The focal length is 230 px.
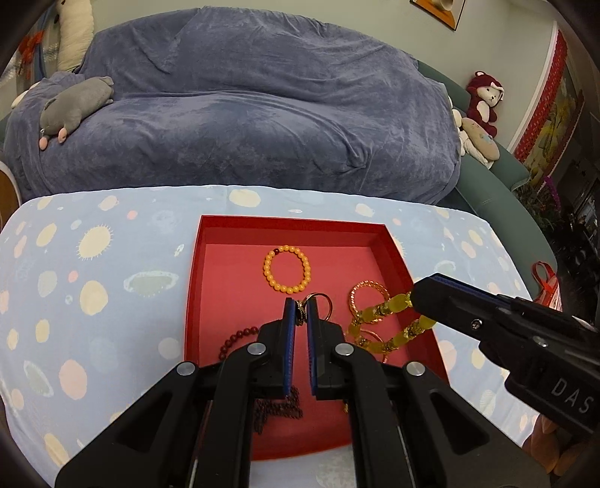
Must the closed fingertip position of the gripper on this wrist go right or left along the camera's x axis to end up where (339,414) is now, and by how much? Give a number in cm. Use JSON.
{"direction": "right", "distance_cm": 3.8}

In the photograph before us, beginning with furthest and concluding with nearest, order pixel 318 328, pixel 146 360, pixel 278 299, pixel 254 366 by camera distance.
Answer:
1. pixel 278 299
2. pixel 146 360
3. pixel 318 328
4. pixel 254 366

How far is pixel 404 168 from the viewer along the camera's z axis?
0.88 meters

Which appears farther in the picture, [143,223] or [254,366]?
[143,223]

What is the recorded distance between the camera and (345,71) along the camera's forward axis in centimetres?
94.0

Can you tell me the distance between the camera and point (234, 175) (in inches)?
29.34

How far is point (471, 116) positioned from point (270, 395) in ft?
7.47

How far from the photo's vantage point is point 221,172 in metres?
0.72

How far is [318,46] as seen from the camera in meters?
0.87

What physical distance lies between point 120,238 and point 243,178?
559mm

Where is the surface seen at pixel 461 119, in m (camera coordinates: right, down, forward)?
(1.269, -0.977, 1.295)

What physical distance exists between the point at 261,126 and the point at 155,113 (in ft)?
1.41

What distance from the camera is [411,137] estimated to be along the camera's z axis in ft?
3.00

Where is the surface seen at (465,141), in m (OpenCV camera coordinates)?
(1.257, -0.778, 1.292)

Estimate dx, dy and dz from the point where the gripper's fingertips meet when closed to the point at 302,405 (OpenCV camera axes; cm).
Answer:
(0.2, 11.9, 5.0)

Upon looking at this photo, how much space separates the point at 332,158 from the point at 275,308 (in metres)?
0.68

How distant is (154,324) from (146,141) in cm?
66.7

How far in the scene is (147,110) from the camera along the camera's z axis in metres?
0.64

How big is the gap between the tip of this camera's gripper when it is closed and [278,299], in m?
0.13

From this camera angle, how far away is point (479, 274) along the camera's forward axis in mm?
369

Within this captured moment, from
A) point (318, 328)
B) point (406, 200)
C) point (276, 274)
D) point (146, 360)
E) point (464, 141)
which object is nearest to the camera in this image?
point (318, 328)

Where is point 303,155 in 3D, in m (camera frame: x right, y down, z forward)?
(0.010, -0.307, 0.760)

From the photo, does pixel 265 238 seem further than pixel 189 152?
No

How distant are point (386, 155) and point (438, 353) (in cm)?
82.1

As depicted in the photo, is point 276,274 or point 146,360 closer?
point 146,360

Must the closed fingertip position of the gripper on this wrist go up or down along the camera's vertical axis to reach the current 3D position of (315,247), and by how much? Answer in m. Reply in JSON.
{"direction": "up", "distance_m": 0.030}

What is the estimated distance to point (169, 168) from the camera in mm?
650
